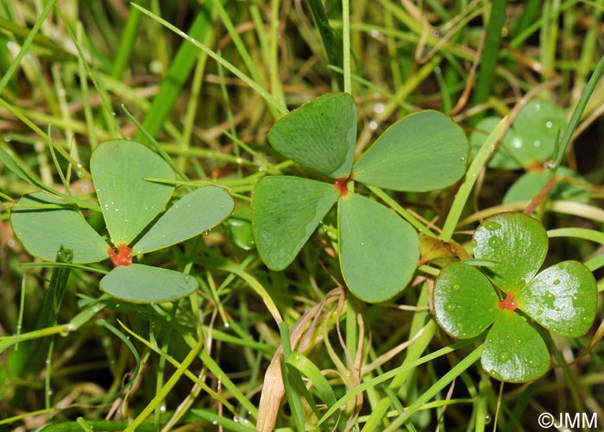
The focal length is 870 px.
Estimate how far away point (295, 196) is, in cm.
11.0
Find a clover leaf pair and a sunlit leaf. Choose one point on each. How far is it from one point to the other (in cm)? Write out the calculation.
Clover leaf pair: at (124, 222), depth: about 11.2 cm
Sunlit leaf: at (416, 154), depth: about 11.3 cm
Gap in the image plane: about 3.9 cm
Depth gap = 11.3 - 11.2 = 0.1 cm
Distance = sqrt(gap in the image plane^2 + depth gap^2) = sqrt(3.9^2 + 0.1^2) = 3.9 cm
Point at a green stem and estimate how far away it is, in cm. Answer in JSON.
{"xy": [471, 180], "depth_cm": 12.1}
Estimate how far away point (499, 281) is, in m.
0.110
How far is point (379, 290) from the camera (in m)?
0.106
